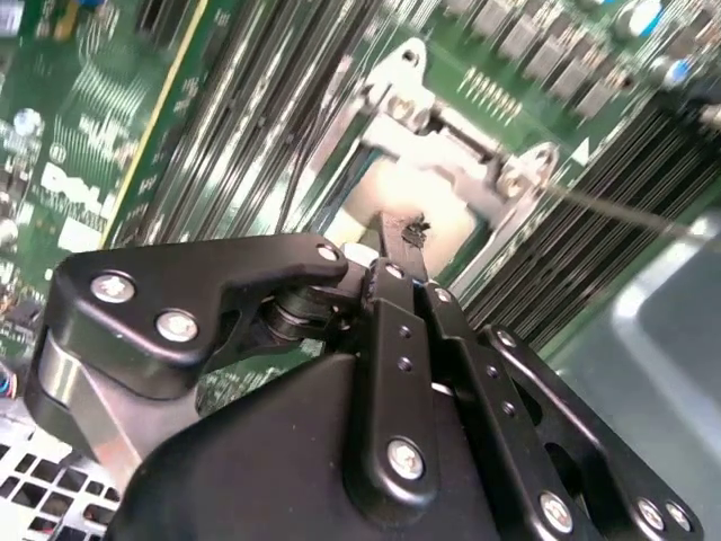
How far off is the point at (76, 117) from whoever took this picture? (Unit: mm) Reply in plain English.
The point at (76, 117) appears at a camera distance of 143 millimeters.

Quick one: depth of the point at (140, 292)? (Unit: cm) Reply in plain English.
From the viewpoint of this photo, the point at (140, 292) is 7.1 centimeters away.

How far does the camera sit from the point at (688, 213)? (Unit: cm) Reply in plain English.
Measured from the camera, the point at (688, 213) is 16.0 centimeters away.

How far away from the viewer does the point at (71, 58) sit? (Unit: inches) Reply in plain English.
The point at (71, 58) appears at a camera distance of 5.3 inches.

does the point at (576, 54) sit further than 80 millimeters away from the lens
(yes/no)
yes

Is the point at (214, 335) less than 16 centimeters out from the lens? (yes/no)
yes

